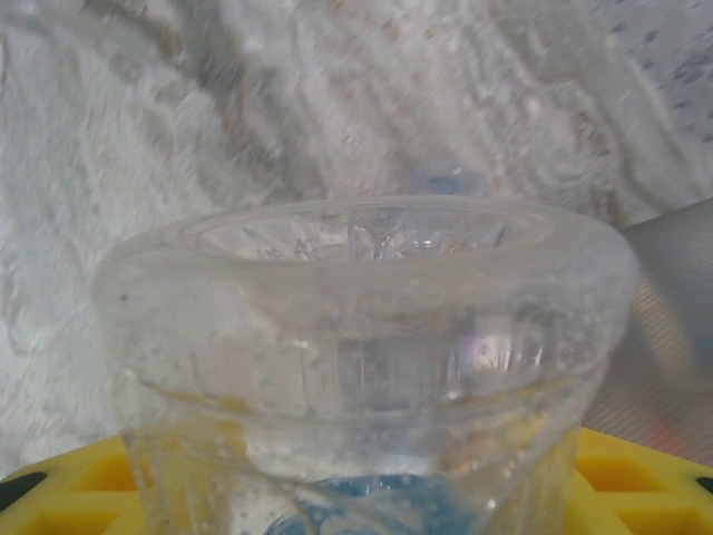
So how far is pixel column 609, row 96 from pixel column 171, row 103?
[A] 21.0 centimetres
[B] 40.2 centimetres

[B]

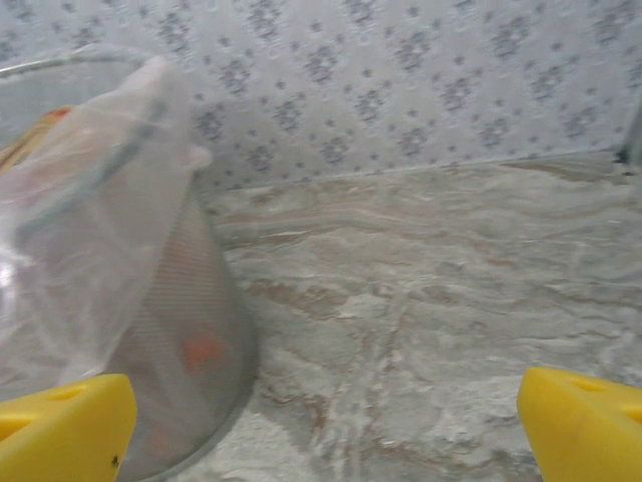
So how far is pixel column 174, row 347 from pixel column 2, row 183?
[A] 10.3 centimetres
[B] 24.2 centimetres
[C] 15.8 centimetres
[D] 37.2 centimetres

[C]

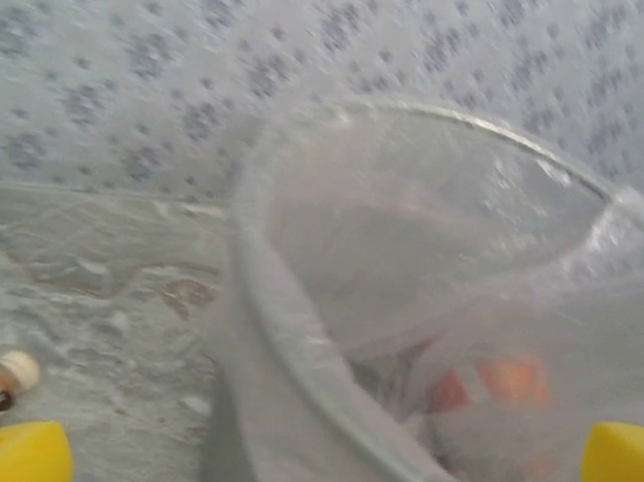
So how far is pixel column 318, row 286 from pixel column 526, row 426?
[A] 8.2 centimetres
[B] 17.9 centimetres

[B]

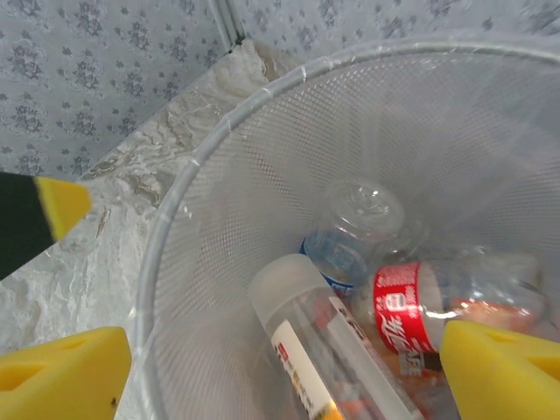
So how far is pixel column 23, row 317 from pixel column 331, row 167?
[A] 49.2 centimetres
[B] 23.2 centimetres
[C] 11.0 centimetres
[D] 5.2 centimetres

[A]

